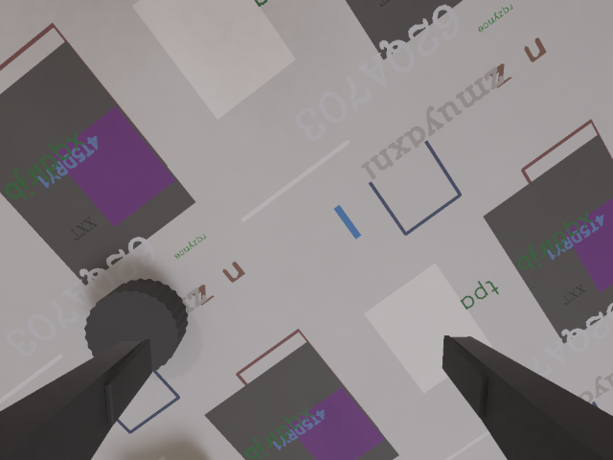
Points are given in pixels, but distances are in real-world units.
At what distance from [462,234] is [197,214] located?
180 millimetres

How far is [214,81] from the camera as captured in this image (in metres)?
0.23

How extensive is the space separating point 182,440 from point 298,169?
0.703 ft

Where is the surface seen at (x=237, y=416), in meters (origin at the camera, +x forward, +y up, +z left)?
(0.269, -0.136, 0.051)

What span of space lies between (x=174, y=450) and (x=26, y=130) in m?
0.24

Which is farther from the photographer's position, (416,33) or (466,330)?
(466,330)

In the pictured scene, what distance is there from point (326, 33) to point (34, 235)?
22.6 centimetres

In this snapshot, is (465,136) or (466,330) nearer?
(465,136)

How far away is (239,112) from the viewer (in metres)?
0.23

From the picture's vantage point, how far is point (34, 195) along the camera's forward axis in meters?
0.23

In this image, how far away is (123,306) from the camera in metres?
0.22

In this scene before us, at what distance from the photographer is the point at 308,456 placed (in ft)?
0.91

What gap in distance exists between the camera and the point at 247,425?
27.0 centimetres

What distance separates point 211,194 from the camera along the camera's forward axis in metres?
0.24

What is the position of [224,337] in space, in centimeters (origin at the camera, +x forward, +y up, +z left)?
(25.7, -7.6, 5.7)

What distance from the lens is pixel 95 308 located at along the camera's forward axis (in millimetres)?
223
